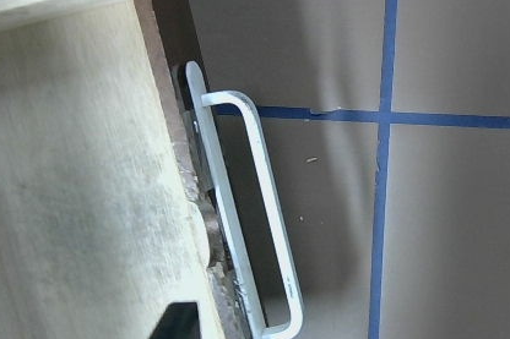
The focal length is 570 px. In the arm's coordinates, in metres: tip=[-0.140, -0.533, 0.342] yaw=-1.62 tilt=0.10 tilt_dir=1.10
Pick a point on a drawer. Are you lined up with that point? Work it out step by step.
Drawer: at (74, 223)
Where the gripper would land: (390, 154)
Error right in the picture ≈ -0.216 m
Error up in the picture ≈ -0.033 m
Picture right, in the arm's axes = (cos(yaw), sin(yaw)) = (cos(-1.62), sin(-1.62)) = (-0.049, -0.999)
Picture up, in the arm's axes = (-sin(yaw), cos(yaw)) = (0.999, -0.049)
Move = error right × picture right + error up × picture up = -0.216 × (-0.049, -0.999) + (-0.033) × (0.999, -0.049) = (-0.022, 0.217) m
Goal = tip + move = (-0.140, -0.533) + (-0.022, 0.217) = (-0.162, -0.316) m
Length of the move = √((-0.022)² + 0.217²) = 0.218 m
Lined up (within 0.02 m)? 0.218 ≥ 0.02, so no
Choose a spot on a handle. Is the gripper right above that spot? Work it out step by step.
Handle: at (276, 334)
Where the gripper would land: (390, 154)
Error right in the picture ≈ -0.068 m
Error up in the picture ≈ -0.096 m
Picture right, in the arm's axes = (cos(yaw), sin(yaw)) = (cos(-1.62), sin(-1.62)) = (-0.049, -0.999)
Picture up, in the arm's axes = (-sin(yaw), cos(yaw)) = (0.999, -0.049)
Move = error right × picture right + error up × picture up = -0.068 × (-0.049, -0.999) + (-0.096) × (0.999, -0.049) = (-0.093, 0.073) m
Goal = tip + move = (-0.140, -0.533) + (-0.093, 0.073) = (-0.233, -0.460) m
Length of the move = √((-0.093)² + 0.073²) = 0.118 m
Lined up (within 0.02 m)? 0.118 ≥ 0.02, so no
